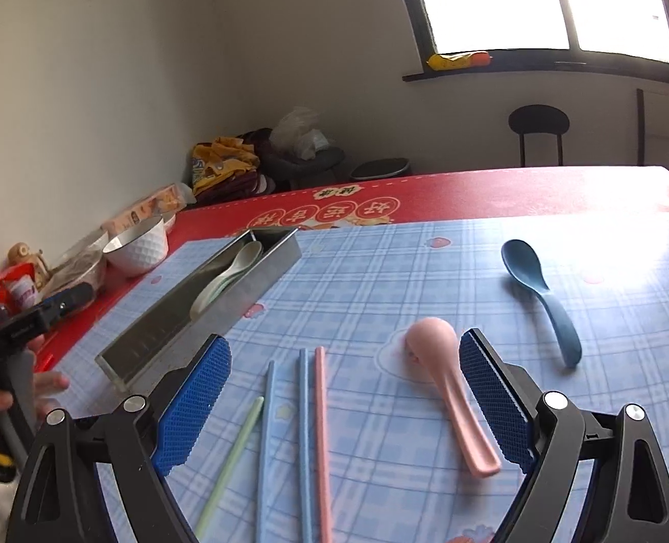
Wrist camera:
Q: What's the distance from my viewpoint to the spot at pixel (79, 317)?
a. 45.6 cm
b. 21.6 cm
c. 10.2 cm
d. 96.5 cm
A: a.
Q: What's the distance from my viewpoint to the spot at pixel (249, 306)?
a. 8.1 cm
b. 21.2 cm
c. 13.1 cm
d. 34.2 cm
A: d.
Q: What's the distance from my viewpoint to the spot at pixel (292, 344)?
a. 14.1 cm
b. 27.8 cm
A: b.
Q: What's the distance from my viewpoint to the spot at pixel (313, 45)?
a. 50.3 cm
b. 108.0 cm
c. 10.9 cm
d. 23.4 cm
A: b.
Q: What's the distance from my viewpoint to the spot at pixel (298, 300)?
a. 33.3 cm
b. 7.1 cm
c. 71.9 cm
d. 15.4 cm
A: a.
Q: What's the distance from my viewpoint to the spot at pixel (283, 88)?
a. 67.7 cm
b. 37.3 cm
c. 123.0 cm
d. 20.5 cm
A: c.
